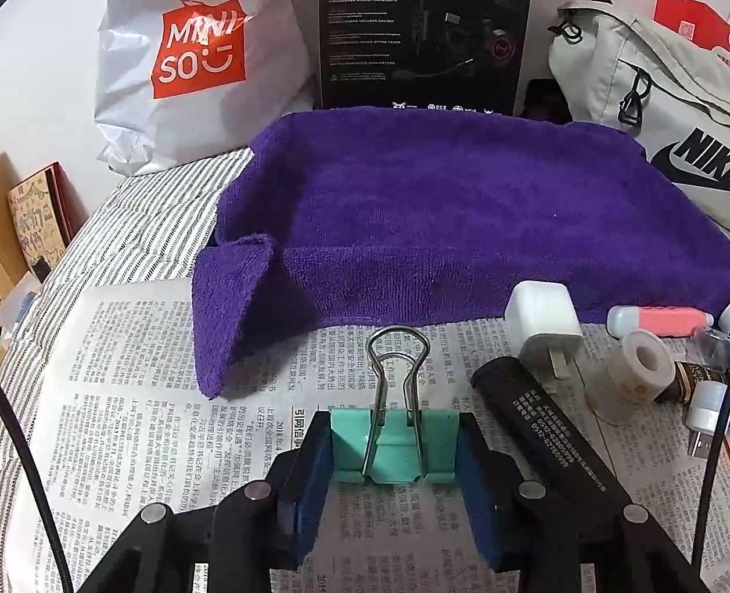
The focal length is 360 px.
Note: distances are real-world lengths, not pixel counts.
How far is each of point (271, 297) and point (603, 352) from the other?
151 mm

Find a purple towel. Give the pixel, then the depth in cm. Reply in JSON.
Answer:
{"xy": [446, 219], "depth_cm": 20.7}

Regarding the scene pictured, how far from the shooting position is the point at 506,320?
15.0cm

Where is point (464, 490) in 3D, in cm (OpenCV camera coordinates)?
(2.9, 5.7, 9.1)

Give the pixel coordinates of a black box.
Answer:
(423, 16)

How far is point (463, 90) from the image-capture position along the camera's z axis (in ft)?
1.060

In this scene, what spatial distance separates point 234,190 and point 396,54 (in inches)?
9.50

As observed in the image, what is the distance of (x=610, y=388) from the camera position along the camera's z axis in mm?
109

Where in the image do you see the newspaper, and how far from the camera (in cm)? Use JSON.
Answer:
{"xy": [127, 394], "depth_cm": 13.1}

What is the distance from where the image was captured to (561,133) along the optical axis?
26.9cm

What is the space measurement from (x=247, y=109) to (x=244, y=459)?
0.296m

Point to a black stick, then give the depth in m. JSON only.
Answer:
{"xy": [539, 441], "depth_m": 0.104}

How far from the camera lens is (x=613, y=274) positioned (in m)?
0.130

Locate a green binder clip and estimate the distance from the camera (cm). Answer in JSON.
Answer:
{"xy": [393, 445], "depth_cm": 10.9}

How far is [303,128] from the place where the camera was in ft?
0.892

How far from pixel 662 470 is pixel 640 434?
20mm

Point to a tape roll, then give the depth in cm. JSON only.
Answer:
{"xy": [638, 370], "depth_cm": 9.8}

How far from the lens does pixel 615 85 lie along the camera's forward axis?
0.241 metres

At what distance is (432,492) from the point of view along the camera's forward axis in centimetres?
10.4

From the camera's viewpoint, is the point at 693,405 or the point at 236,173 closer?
the point at 693,405

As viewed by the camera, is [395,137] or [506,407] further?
[395,137]

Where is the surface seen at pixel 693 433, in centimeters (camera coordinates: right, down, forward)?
(15.1, 5.9, 10.3)
